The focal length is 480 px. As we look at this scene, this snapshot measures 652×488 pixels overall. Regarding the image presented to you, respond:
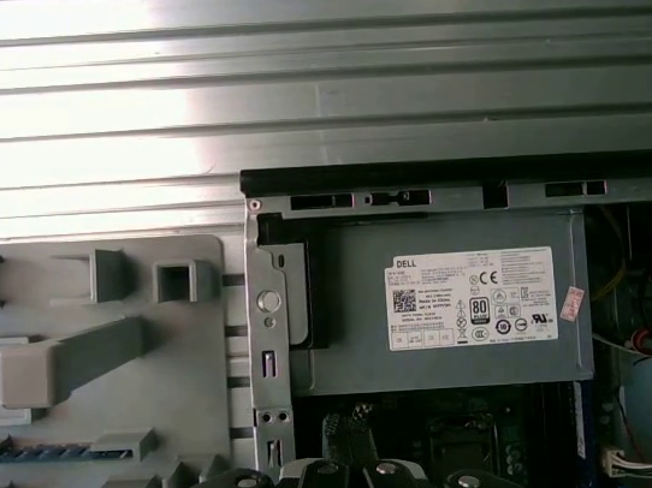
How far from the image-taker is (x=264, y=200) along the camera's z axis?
0.207 m

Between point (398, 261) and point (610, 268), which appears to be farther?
point (610, 268)

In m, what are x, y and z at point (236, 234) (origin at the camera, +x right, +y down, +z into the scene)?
(-0.070, -0.007, 0.373)

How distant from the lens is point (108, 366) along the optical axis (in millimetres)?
305

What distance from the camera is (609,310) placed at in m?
0.367

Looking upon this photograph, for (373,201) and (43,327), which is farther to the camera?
(43,327)

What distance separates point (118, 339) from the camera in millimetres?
320

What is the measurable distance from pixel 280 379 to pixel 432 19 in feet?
1.036

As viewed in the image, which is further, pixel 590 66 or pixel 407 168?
pixel 590 66

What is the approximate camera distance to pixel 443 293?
0.711 feet

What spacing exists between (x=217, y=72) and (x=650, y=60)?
1.137ft

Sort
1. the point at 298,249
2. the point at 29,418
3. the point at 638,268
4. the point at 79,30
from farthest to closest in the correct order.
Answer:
the point at 79,30
the point at 29,418
the point at 638,268
the point at 298,249

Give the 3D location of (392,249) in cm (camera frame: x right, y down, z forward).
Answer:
(3.0, 0.2, 21.7)

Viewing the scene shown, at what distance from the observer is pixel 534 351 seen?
217 mm

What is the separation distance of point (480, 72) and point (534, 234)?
0.212 m

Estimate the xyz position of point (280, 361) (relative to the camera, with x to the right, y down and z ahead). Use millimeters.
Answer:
(-19, 50, 201)

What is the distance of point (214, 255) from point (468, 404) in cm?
22.3

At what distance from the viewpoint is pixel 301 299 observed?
0.667ft

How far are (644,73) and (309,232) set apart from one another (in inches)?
13.41

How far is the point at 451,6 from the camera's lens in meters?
0.383

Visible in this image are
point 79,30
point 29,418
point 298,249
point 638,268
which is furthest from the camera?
point 79,30

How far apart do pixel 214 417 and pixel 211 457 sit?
30 mm

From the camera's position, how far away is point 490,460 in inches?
13.74
